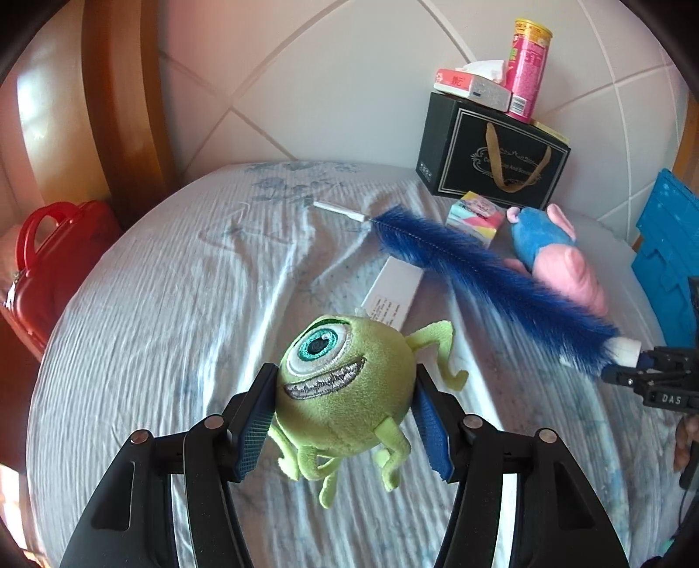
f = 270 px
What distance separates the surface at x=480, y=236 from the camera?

Depth: 33.1 cm.

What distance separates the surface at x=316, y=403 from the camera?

Depth: 9.0 cm.

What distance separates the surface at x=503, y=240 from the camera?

Depth: 37.1 cm.

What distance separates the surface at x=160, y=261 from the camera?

Depth: 29.0 cm.

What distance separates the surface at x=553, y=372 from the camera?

Depth: 22.4 cm.

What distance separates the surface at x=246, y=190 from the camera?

Depth: 40.9 cm.

